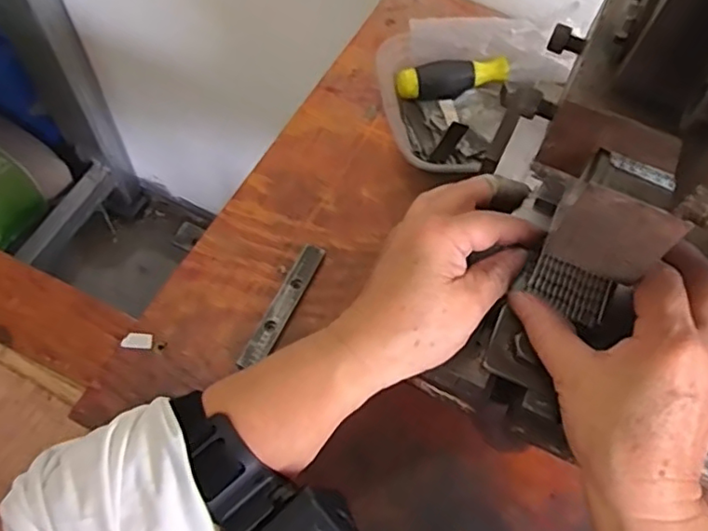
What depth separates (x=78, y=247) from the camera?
1244mm

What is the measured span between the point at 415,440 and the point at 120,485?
190mm

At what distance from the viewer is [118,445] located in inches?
10.78

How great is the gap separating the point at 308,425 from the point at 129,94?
96.0 centimetres

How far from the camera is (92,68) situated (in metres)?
1.004

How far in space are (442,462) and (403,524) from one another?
4.4 cm

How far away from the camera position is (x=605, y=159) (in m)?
0.240

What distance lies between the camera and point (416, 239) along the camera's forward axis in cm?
29.1

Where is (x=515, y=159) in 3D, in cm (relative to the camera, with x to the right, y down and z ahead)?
(10.0, -6.6, 37.4)

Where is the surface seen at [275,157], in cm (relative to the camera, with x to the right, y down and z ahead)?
(-6.3, -8.6, 48.2)

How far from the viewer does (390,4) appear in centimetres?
57.7

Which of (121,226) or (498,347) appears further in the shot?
(121,226)

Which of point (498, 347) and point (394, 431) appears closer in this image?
point (498, 347)

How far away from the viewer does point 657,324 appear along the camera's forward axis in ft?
0.855

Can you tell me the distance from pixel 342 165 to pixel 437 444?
0.227m

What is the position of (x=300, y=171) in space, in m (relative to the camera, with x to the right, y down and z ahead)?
(-0.042, -0.074, 0.478)

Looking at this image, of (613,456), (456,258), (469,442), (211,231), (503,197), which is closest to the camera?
(613,456)

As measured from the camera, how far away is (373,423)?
0.389m

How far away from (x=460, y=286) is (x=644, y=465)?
10.8 centimetres

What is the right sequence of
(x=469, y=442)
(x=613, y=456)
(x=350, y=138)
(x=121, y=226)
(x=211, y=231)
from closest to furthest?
(x=613, y=456) < (x=469, y=442) < (x=211, y=231) < (x=350, y=138) < (x=121, y=226)

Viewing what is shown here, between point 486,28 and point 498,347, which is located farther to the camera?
point 486,28

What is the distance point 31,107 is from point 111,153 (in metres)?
0.164

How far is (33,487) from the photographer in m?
0.266
